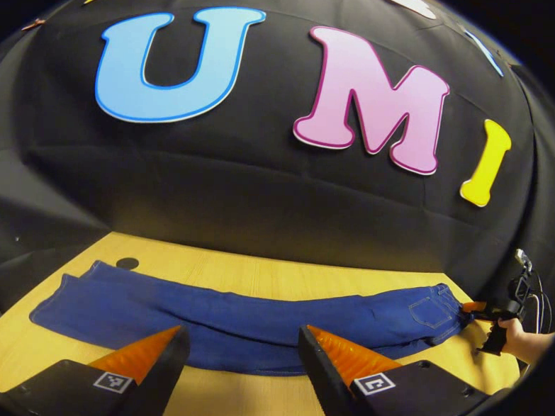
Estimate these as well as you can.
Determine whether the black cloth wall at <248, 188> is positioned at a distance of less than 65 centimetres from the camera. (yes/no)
yes
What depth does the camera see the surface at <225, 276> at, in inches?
18.2
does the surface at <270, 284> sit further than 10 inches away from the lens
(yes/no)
yes
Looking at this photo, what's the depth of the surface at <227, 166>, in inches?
16.1
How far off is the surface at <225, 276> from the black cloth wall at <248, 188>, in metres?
0.219
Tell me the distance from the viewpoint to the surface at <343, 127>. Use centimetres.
36.5
